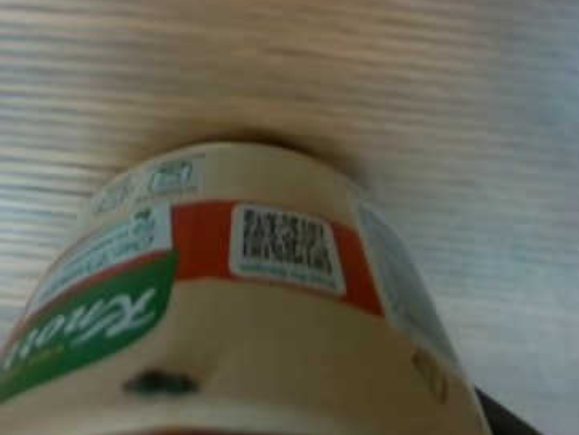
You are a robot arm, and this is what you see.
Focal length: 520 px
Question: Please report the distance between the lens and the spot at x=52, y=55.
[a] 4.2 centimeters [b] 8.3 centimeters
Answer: b

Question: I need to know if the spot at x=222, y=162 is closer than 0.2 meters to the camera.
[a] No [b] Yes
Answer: b

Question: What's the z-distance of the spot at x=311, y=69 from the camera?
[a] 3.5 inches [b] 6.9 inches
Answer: a

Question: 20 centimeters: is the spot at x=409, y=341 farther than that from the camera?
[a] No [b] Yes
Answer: a

